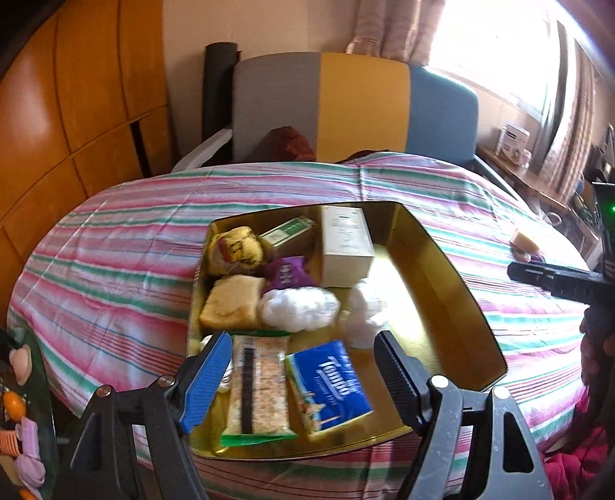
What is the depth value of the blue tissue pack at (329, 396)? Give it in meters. Somewhere near 0.166 meters.
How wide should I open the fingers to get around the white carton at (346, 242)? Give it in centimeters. Close to 5.4 centimeters.
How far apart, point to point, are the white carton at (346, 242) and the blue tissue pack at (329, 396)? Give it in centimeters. About 15.5 centimeters.
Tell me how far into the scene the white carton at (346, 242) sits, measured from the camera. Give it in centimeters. I'd say 24.8 centimeters.
